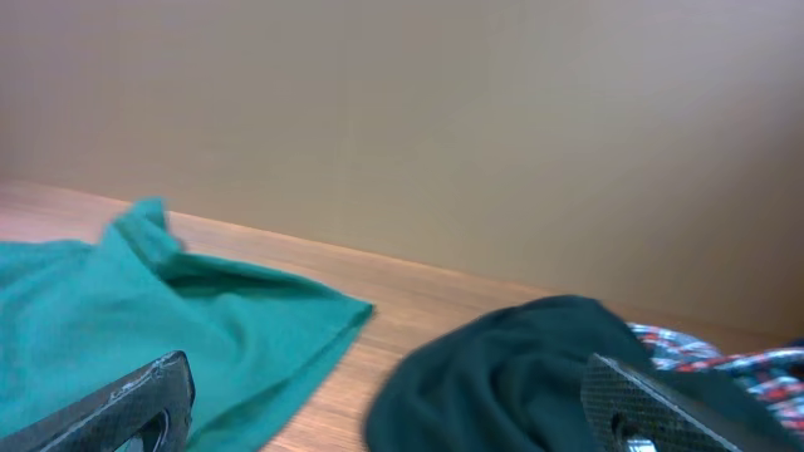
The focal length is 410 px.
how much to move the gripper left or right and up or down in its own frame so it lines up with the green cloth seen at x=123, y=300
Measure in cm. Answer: The alignment correction needed for the green cloth seen at x=123, y=300 in the gripper's frame is 26.9 centimetres to the left and 15.9 centimetres down.
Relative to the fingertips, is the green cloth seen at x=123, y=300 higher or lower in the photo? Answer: In the photo, the green cloth seen at x=123, y=300 appears higher than the fingertips.
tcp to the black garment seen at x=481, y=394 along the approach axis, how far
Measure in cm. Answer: 14.0 centimetres ahead.
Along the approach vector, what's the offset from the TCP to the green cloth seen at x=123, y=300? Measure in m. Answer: 0.254 metres in the pointing direction.
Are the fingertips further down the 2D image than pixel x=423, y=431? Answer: No.
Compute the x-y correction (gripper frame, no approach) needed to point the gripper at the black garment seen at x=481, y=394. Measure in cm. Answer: It's 5.9 centimetres to the right and 15.7 centimetres down.
